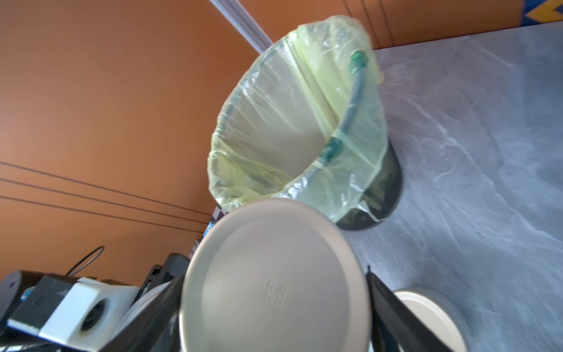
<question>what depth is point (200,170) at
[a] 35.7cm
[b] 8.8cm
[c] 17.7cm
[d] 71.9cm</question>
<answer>d</answer>
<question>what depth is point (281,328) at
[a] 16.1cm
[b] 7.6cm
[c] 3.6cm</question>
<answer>b</answer>
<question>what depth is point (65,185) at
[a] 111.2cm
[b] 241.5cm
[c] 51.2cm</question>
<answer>c</answer>
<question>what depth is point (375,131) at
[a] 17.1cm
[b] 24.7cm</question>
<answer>a</answer>
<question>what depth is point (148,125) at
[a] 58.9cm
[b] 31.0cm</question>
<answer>a</answer>
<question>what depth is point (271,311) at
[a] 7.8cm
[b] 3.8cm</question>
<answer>a</answer>
